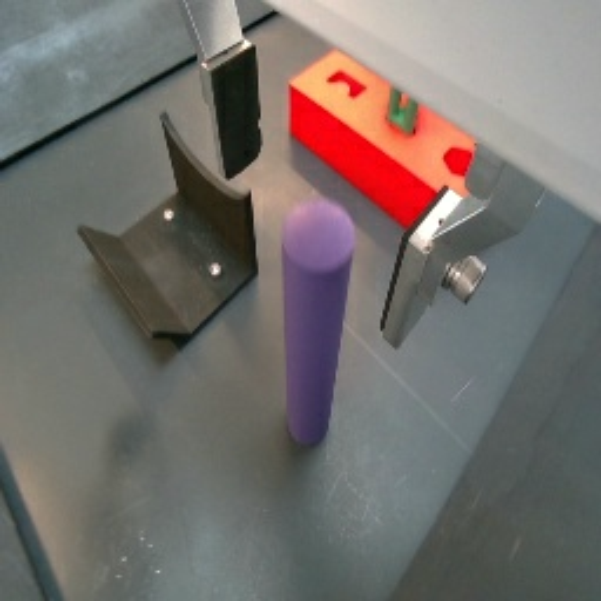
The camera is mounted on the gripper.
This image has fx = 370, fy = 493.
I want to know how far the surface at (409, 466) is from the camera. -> 0.263 m
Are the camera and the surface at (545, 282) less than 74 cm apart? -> Yes
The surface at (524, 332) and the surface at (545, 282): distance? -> 0.053 m
